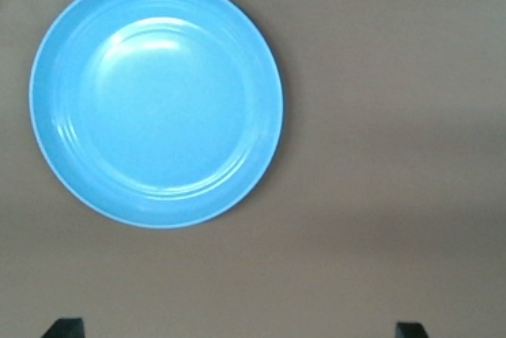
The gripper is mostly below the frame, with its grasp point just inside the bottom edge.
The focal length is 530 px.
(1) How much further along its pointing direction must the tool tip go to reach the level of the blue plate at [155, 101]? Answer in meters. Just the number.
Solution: 0.277
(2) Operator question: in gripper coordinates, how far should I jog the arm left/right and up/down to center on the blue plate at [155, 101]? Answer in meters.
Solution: 0.088 left, 0.062 up
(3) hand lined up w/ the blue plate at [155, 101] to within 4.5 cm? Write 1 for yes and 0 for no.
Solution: 0
